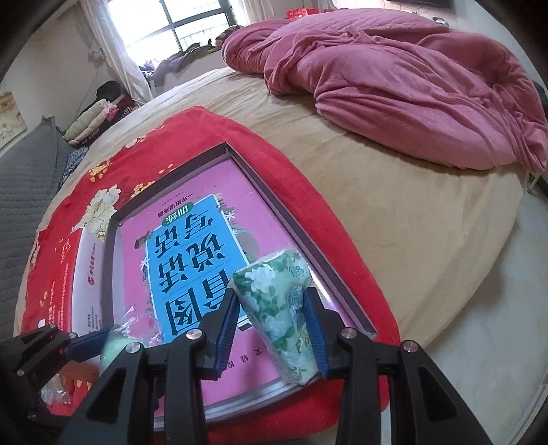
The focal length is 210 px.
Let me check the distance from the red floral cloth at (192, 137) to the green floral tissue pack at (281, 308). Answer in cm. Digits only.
43.4
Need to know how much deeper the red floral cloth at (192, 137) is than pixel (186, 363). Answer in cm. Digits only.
34.2
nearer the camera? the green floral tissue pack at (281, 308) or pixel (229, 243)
green floral tissue pack at (281, 308)
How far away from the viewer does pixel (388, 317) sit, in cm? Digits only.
13.9
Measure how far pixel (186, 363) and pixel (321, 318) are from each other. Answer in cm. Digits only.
6.1
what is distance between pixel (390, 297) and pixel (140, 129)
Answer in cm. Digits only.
98.4
